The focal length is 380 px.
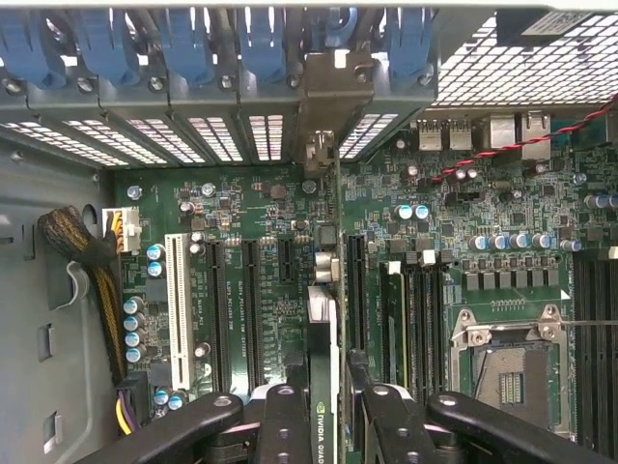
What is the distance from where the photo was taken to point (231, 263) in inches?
8.66

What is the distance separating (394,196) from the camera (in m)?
0.228

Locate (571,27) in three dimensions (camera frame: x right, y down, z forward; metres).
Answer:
(0.065, -0.052, 0.093)

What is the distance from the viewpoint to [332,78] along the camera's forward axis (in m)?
0.115

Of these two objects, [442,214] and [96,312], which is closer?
[96,312]

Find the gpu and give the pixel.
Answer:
(321, 386)

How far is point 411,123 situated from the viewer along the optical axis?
208 millimetres

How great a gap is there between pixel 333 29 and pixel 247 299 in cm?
15.5

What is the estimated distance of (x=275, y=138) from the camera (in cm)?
16.2

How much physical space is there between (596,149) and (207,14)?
0.822 feet

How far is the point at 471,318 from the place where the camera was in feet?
0.759

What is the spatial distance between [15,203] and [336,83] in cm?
12.7

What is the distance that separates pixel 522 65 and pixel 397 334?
0.150m

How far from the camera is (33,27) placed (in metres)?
0.094

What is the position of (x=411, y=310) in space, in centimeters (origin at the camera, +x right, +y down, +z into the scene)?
(6.2, 4.4, 22.5)

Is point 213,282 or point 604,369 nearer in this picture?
point 213,282

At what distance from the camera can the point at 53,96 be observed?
10.9 cm

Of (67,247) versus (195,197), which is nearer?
(67,247)
